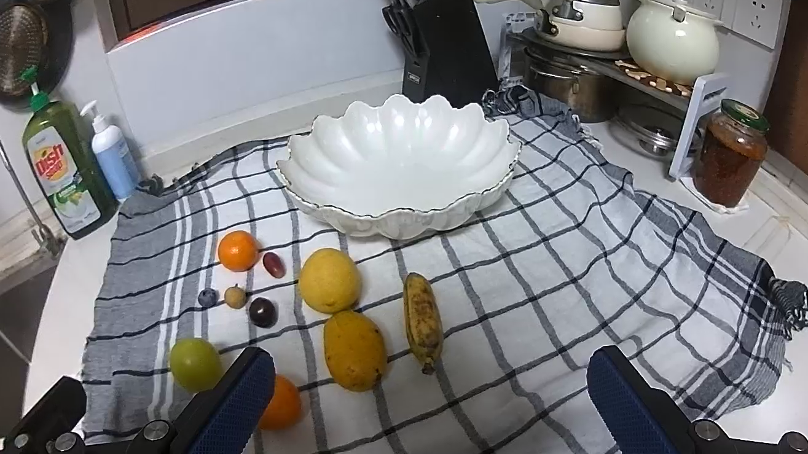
**Question:** Measuring in pixels up from the bottom edge of the photo, is the knife block near (447, 46) at a lesser height than the jar near (730, 163)?
**Answer:** no

**Question:** If the knife block near (447, 46) were pulled directly toward the jar near (730, 163), would it move to the left or right in the image?
**Answer:** right

**Question:** If image x increased to the left instead, would the x of the knife block near (447, 46) minus the x of the jar near (730, 163) be positive or negative?
**Answer:** positive

**Question:** If the banana near (423, 320) and the knife block near (447, 46) were towed in a line straight toward the camera, would the knife block near (447, 46) be in front?
**Answer:** no

**Question:** With image rows numbered from the top starting at zero, is the row number of the knife block near (447, 46) smaller than that of the banana near (423, 320)?
**Answer:** yes

**Question:** First claim: the knife block near (447, 46) is closer to the camera than the banana near (423, 320). Second claim: the banana near (423, 320) is closer to the camera than the knife block near (447, 46). Which should be accepted, the second claim or the first claim?
**Answer:** the second claim

